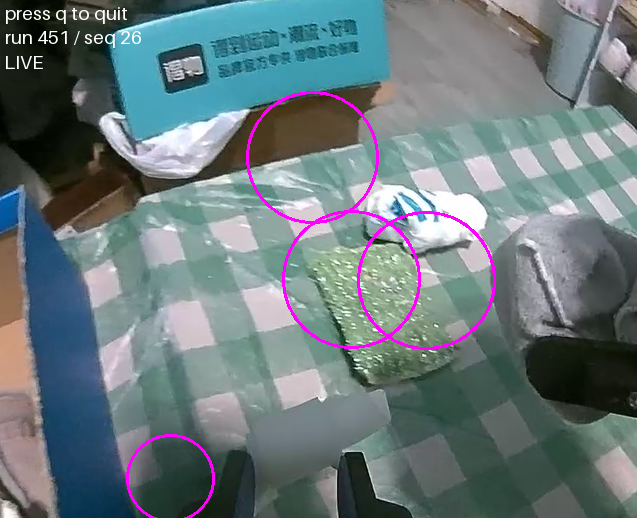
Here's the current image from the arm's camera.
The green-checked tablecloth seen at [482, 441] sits 27 centimeters from the camera.
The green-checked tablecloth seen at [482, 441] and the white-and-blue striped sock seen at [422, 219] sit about 15 centimeters from each other.
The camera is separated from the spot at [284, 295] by 32 centimeters.
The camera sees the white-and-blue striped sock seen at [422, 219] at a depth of 32 centimeters.
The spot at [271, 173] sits 37 centimeters from the camera.
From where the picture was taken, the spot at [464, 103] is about 116 centimeters away.
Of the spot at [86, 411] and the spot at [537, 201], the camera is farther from the spot at [537, 201].
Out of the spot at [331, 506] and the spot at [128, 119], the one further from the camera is the spot at [128, 119].
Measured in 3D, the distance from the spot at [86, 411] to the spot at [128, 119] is 37 centimeters.
